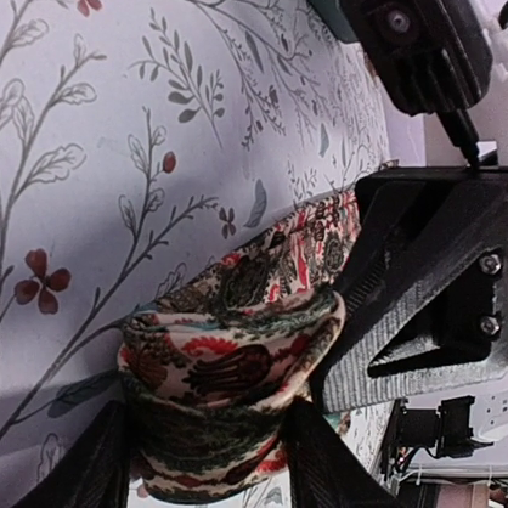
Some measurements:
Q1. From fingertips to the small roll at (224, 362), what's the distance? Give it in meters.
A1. 0.025 meters.

